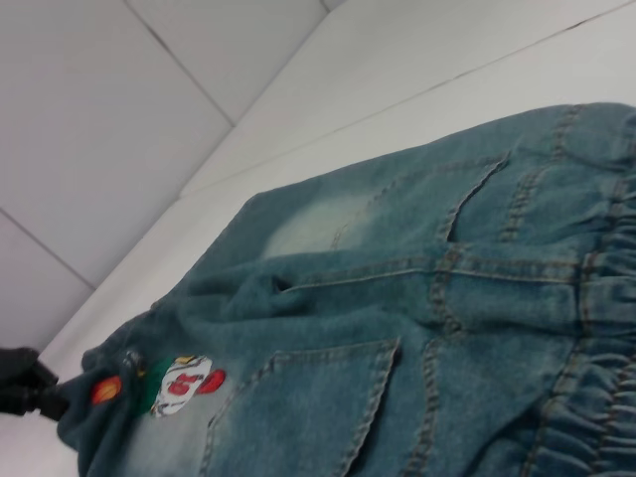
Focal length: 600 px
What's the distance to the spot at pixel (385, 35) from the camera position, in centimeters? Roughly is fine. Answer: I'd estimate 87 cm.
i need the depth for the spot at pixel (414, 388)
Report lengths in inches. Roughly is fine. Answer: Roughly 12 in from the viewpoint.
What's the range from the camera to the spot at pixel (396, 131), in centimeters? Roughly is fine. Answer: The depth is 58 cm.
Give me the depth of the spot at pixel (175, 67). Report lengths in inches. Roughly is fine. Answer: That's 41 in.
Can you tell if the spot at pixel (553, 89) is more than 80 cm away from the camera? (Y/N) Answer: N
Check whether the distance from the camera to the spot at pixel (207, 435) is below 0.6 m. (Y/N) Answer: Y
